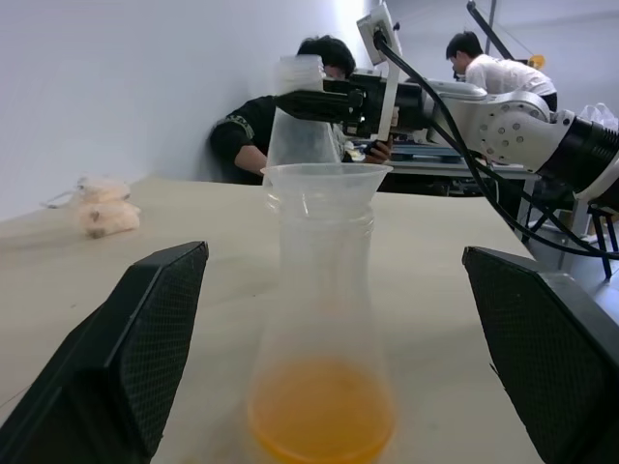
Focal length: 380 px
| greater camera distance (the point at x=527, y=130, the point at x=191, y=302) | the point at x=527, y=130 |
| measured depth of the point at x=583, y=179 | 0.319 m |
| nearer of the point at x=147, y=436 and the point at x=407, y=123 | the point at x=147, y=436 |
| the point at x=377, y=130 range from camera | 0.345 m |
